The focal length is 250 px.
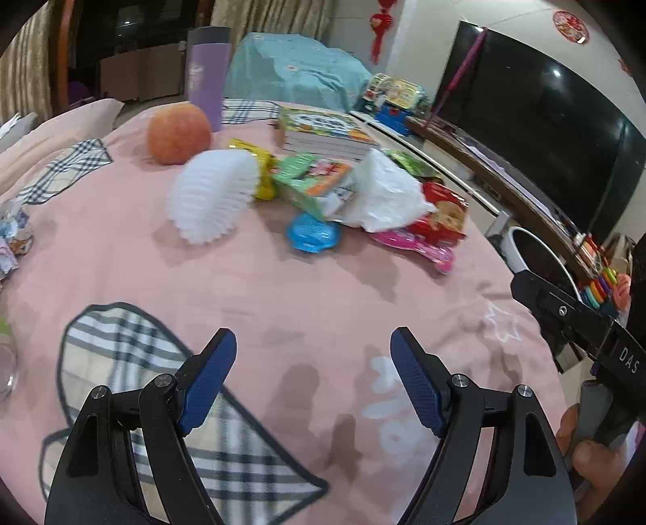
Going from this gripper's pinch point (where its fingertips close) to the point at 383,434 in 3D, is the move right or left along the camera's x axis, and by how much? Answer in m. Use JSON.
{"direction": "right", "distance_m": 0.044}

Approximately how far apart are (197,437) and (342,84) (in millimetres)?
1791

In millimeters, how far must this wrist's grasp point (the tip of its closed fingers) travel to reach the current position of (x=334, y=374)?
40

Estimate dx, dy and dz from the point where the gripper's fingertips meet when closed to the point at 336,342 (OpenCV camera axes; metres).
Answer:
(0.017, 0.017, 0.031)

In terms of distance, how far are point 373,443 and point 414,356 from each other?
7.8 cm

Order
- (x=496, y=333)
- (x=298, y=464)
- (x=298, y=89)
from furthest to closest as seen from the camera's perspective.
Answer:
(x=298, y=89) > (x=496, y=333) > (x=298, y=464)

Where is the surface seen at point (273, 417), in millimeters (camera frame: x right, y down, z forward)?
(-21, 86, 120)

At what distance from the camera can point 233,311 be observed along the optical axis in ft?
0.529

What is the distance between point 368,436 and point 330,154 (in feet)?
1.207

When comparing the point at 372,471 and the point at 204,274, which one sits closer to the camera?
the point at 372,471

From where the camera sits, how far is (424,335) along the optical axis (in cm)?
17.8

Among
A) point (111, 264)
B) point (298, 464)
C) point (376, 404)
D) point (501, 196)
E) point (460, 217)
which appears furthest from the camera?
point (501, 196)

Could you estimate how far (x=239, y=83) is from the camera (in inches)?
59.61

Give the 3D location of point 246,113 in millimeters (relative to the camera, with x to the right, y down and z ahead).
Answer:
(-141, -327, 454)

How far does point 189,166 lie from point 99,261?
114mm

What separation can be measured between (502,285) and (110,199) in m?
0.475

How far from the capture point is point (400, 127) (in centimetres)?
126.0

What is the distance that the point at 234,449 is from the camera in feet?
0.335

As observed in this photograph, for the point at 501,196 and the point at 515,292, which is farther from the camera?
the point at 501,196

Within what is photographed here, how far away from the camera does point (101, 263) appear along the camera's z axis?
0.156 meters

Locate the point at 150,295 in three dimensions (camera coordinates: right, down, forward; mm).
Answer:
(-117, 22, 152)

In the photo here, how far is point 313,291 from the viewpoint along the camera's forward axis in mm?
187

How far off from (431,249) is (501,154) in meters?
1.195

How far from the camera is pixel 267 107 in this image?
48.8cm

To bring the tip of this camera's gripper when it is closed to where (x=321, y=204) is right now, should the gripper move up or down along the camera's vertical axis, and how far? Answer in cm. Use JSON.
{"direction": "up", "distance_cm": 8.5}

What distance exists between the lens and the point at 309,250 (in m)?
0.205

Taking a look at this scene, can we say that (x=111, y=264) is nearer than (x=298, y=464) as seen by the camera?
No
